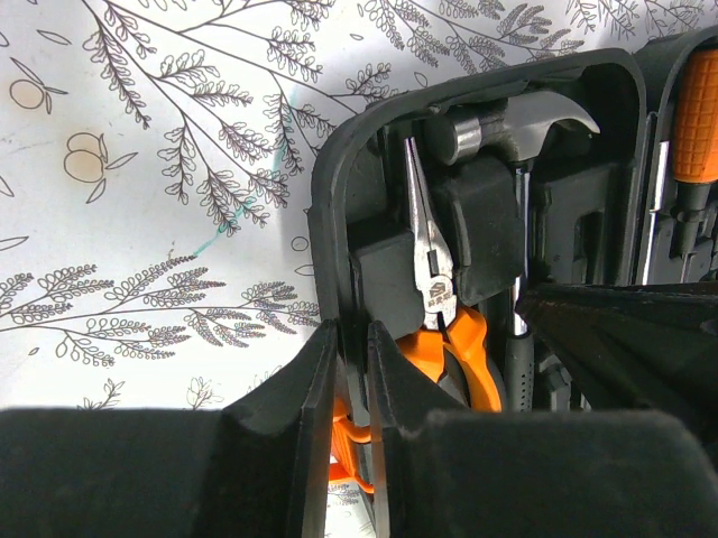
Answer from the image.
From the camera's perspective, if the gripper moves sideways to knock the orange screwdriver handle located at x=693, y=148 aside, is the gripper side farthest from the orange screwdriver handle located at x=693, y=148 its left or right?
Left.
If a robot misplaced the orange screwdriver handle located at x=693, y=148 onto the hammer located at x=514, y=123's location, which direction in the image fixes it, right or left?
Right.
